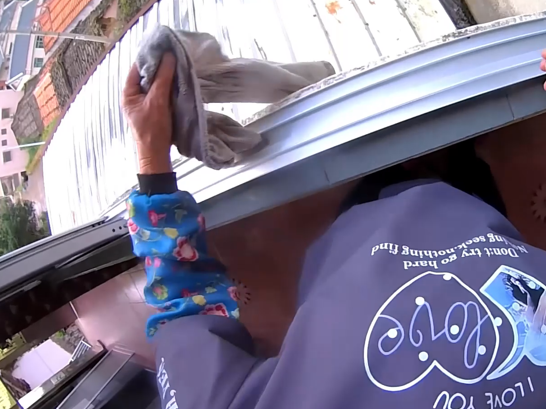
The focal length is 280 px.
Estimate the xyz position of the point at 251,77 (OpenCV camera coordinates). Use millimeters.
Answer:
(-36, -181, 372)

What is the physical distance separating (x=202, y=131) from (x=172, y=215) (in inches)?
3.98

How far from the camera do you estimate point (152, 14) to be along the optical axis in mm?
1865

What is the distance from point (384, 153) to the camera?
0.360 meters

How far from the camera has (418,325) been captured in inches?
5.78

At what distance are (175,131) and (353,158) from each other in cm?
24.4

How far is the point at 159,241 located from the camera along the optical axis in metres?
0.298

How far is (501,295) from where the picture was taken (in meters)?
0.136

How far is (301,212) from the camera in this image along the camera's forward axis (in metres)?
1.369

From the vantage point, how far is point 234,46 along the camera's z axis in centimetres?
157.1

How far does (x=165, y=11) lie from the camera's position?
5.956 ft

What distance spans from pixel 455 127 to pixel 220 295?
0.373 metres

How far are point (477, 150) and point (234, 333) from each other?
3.410ft

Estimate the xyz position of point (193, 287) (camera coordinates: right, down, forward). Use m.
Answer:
(-0.099, 0.100, 0.321)

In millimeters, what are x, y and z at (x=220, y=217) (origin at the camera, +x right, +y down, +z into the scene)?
(-98, 25, 513)

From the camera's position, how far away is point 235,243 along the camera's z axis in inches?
63.38
